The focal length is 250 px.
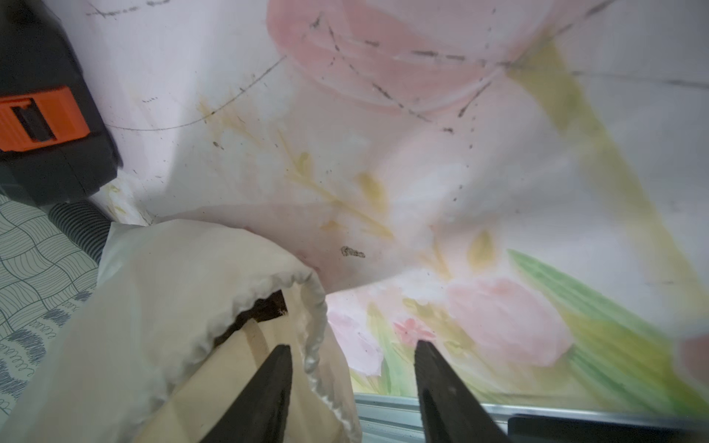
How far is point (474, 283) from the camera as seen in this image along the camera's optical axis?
0.13 meters

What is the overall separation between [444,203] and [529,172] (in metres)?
0.03

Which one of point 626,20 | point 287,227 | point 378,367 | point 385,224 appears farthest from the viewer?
point 378,367

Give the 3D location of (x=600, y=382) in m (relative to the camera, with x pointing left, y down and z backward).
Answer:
(-0.121, 0.076, -0.121)

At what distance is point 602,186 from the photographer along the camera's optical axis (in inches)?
3.30

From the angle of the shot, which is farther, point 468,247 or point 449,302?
point 449,302

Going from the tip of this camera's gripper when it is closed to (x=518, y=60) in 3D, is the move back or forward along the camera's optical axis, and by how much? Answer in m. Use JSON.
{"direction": "back", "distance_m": 0.017}

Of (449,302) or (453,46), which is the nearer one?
(453,46)

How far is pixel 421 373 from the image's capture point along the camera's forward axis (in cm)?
9.1

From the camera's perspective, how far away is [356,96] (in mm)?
108

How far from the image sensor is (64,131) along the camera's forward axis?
0.20 m

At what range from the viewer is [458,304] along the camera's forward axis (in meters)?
0.14

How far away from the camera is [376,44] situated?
0.311ft

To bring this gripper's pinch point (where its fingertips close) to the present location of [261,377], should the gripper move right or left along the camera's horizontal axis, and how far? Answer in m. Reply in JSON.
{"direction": "left", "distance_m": 0.028}

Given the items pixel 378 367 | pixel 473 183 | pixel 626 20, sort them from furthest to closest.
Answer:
pixel 378 367 → pixel 473 183 → pixel 626 20

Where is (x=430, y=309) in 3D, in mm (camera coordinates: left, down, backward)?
(-48, 53, -151)

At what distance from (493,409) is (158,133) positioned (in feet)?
1.00

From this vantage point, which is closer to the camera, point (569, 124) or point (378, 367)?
point (569, 124)

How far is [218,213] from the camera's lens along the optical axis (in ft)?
0.70

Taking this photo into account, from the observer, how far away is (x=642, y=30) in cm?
6.4

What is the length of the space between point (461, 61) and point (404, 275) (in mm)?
103

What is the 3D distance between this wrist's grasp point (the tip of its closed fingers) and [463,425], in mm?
44

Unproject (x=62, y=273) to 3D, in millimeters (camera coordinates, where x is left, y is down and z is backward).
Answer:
(733, 137, -628)

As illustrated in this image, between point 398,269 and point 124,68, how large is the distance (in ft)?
0.76

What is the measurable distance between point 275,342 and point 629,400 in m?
0.18

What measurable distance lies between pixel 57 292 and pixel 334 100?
901mm

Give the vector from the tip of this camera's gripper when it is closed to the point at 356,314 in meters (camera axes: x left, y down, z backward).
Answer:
(-0.003, 0.020, -0.097)
